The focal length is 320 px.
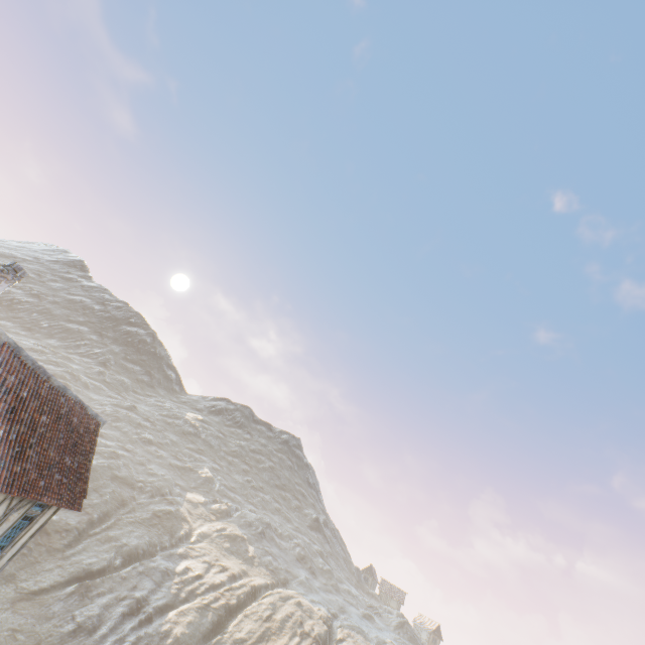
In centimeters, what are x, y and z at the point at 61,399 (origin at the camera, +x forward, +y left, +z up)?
(1265, 1022, -302)

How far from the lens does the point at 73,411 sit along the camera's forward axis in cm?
1327

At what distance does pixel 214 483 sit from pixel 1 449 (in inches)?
2452

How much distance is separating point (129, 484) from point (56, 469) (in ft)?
132

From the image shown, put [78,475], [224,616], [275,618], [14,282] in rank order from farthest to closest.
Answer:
[275,618] → [224,616] → [78,475] → [14,282]

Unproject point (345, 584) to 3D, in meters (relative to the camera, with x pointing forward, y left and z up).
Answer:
(64.88, -4.56, -52.61)

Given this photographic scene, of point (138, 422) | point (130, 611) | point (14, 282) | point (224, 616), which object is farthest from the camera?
point (138, 422)

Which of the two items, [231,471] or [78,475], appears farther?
[231,471]

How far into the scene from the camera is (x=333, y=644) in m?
37.9

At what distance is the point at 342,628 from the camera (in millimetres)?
40750

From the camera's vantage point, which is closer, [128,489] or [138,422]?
[128,489]

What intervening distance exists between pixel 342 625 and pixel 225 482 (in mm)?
35736

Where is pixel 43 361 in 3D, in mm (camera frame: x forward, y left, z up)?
(65562, 56650, -7888)

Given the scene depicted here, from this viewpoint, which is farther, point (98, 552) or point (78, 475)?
point (98, 552)

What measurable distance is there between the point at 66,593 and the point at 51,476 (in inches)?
941

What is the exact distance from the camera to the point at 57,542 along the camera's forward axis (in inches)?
1176

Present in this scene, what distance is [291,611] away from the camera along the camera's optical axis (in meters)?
37.3

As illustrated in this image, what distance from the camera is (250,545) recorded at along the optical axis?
49875 mm

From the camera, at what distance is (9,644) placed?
69.3 feet

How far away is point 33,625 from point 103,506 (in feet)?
49.8

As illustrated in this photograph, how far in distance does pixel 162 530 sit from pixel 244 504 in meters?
28.5

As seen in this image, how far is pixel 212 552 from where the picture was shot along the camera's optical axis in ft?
139

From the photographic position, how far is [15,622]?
2239cm
